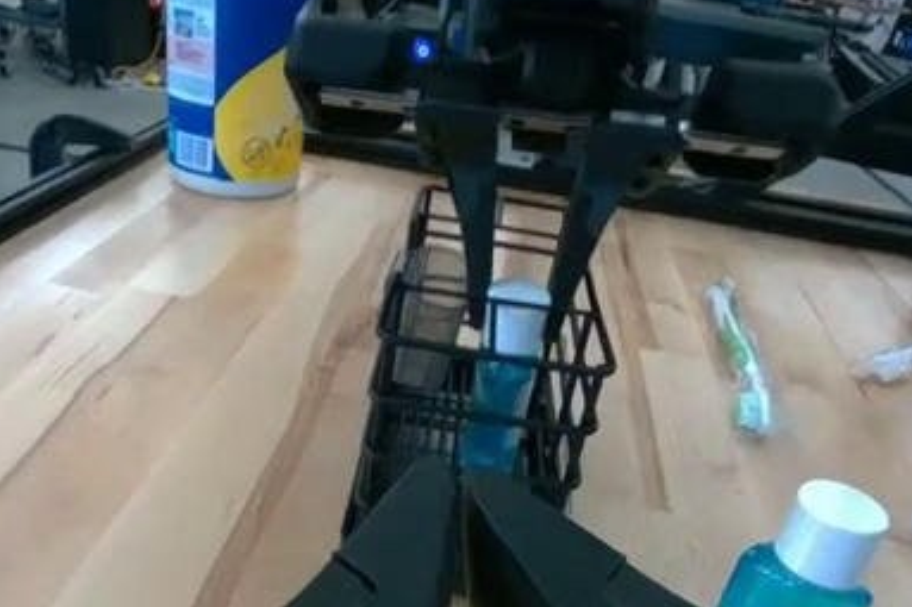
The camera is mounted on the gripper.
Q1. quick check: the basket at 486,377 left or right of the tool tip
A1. Right.

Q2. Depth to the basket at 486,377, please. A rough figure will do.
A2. 0.28m.

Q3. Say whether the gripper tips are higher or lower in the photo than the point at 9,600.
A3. Higher.

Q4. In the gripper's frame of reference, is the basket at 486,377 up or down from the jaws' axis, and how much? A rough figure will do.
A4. Down by 0.05m.

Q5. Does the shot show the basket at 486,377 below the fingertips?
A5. No.

